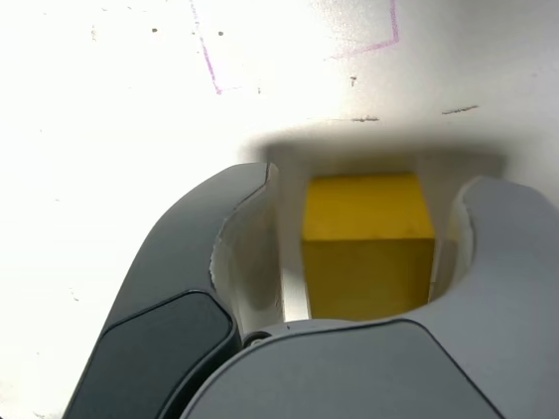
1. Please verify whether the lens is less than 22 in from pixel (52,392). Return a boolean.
True
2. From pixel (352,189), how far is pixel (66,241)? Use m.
Approximately 0.146 m
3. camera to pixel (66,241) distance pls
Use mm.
Approximately 193 mm
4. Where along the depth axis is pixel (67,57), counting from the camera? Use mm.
Approximately 138 mm
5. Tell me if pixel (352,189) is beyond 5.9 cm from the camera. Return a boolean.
True
